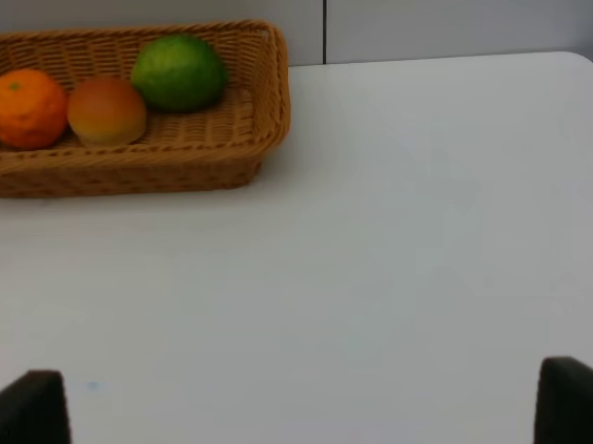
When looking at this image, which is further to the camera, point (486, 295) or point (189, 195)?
point (189, 195)

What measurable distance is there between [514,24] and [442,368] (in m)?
0.379

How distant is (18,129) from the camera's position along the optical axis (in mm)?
536

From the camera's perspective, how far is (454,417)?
39.2cm

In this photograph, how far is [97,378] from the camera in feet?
1.386

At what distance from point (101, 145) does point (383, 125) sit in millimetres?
254

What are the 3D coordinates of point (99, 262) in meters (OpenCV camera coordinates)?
(-0.155, 0.032, 0.494)

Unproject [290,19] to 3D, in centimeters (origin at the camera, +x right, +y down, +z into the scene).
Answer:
(-0.6, -19.6, 62.2)

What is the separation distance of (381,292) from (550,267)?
124 millimetres

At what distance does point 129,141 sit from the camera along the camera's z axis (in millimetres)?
556

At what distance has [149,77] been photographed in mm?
560

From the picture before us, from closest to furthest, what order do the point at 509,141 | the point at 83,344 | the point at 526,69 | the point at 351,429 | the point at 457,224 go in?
1. the point at 351,429
2. the point at 83,344
3. the point at 457,224
4. the point at 509,141
5. the point at 526,69

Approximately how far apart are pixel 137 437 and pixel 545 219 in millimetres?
340

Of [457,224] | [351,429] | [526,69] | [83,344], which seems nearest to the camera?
[351,429]

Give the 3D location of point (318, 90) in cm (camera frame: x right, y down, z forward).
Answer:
(2.1, -13.1, 63.7)

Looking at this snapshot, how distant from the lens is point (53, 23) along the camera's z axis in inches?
24.45

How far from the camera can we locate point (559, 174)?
535mm

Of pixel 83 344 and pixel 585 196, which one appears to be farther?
pixel 585 196

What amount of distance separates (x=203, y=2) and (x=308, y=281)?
0.996ft

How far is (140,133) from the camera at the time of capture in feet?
1.850

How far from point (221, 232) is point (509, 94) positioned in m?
0.310

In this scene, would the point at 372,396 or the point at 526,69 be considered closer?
the point at 372,396

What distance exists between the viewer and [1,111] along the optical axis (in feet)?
1.749
